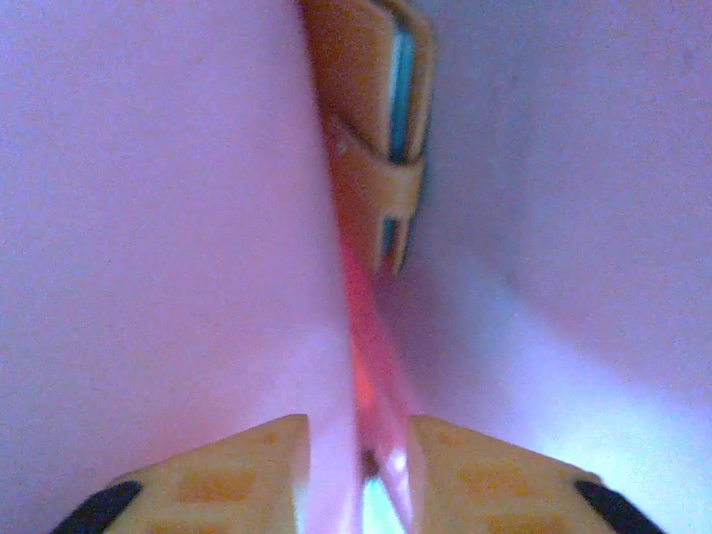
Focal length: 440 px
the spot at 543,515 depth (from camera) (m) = 0.057
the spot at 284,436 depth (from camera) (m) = 0.078
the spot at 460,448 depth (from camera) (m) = 0.073
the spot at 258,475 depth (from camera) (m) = 0.067
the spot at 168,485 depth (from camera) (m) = 0.063
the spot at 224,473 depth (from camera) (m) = 0.068
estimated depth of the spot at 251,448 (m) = 0.074
